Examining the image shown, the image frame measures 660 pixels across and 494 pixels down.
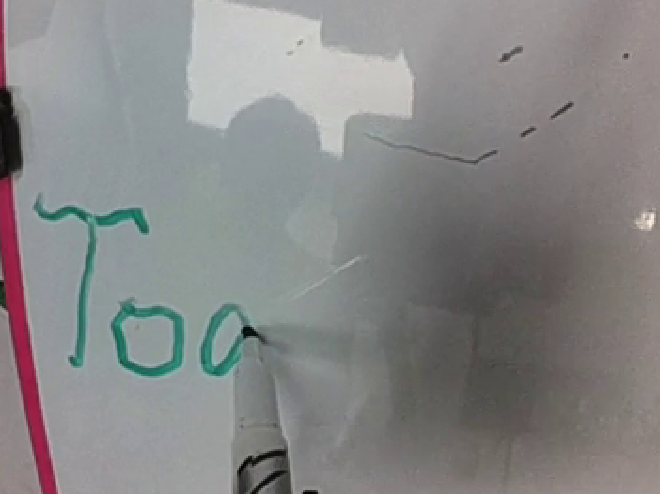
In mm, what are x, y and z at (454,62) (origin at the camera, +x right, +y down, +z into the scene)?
(24, -34, 117)

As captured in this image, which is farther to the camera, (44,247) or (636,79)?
(44,247)

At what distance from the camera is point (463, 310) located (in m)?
0.137

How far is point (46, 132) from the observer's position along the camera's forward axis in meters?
0.134

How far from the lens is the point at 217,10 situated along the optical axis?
119 mm

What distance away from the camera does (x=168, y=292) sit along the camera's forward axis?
146 millimetres

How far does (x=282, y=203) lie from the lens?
13.3cm

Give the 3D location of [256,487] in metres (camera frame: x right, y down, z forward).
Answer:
(-0.011, 0.038, 0.098)

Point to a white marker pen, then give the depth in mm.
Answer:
[264, 459], 103 mm

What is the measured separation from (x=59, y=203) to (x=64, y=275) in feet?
0.062

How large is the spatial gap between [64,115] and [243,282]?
5.5cm

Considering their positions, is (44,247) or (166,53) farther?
(44,247)

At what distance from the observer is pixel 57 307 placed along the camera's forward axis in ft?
0.502

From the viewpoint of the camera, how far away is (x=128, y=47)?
0.407ft

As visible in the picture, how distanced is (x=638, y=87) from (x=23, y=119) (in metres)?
0.131

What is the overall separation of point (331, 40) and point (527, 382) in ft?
0.284

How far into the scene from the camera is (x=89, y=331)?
0.506ft
